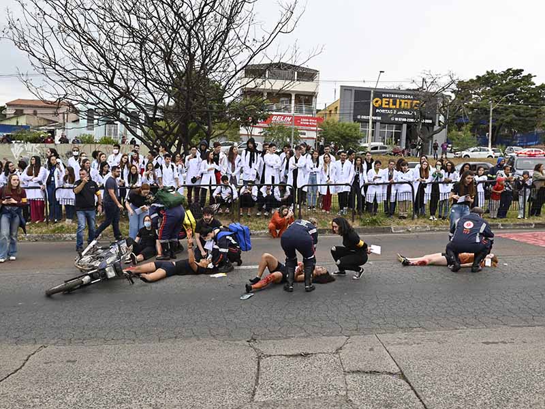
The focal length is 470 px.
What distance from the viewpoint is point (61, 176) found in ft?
42.8

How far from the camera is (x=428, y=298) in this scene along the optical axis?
688cm

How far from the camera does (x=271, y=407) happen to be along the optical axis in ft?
13.1

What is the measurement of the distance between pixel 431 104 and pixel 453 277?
4478cm

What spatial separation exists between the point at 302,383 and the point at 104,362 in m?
2.06

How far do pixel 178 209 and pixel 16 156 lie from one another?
83.6 ft

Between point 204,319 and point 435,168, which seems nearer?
point 204,319

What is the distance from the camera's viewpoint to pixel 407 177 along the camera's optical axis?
1389 centimetres

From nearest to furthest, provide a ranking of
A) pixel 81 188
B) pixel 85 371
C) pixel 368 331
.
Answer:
pixel 85 371, pixel 368 331, pixel 81 188

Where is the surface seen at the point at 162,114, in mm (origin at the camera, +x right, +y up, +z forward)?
(-3702, 3037, 15852)

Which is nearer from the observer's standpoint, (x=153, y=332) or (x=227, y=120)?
(x=153, y=332)

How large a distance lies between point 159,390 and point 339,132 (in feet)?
151

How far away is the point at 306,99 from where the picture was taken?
5916 cm

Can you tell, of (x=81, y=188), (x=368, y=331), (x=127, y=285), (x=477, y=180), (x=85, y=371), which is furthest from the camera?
(x=477, y=180)

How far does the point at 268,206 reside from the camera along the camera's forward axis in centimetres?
1362

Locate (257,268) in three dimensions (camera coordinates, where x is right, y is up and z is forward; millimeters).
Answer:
(-270, -1176, 8695)

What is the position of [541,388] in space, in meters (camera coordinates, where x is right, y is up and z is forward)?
(2.43, -1.65, 4.24)

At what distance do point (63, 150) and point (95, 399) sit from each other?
94.9ft

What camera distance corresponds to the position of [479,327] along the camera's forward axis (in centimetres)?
577

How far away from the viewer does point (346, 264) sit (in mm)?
7961

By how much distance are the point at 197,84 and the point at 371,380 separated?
11537mm

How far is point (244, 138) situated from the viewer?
53719 millimetres

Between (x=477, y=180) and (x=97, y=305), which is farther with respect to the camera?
(x=477, y=180)
